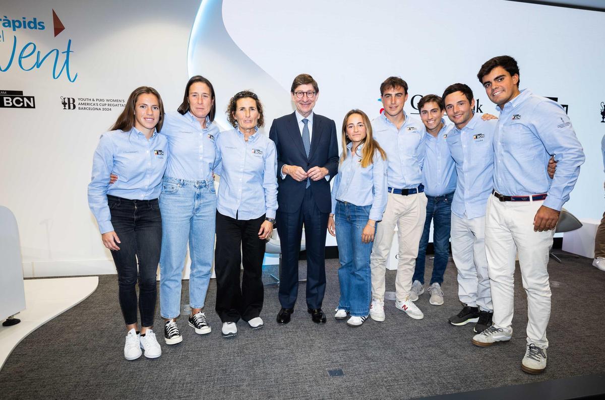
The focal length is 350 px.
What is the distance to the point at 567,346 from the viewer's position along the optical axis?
2.50m

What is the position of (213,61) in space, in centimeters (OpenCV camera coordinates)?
(-107, -166, 422)

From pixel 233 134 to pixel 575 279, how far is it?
13.5 feet

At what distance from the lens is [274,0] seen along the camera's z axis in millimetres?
4277

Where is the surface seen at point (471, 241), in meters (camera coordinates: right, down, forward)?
(1.37, 0.34, 2.85)

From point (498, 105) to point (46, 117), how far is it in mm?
4530

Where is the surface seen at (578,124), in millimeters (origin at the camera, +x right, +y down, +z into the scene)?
(4244, -1161, 5430)

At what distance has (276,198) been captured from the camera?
103 inches

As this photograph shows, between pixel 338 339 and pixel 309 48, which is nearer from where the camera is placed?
pixel 338 339

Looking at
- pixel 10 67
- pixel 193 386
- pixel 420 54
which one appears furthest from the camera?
pixel 420 54

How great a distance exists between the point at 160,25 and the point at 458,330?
14.4ft

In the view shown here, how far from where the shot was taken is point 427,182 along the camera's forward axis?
3143 millimetres

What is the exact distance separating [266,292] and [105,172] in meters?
2.04

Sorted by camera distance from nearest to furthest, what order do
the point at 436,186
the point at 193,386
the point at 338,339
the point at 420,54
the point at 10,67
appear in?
the point at 193,386 → the point at 338,339 → the point at 436,186 → the point at 10,67 → the point at 420,54

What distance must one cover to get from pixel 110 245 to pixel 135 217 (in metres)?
0.21

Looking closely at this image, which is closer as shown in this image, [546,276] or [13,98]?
[546,276]

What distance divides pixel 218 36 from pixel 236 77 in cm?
50

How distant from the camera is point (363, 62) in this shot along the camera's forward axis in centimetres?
462

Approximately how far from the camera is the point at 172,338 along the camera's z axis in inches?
97.3

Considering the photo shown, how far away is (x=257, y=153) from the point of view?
2.54 meters

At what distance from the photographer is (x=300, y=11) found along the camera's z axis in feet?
14.3

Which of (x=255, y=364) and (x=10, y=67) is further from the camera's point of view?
(x=10, y=67)

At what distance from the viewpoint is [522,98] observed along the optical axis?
2.21 metres
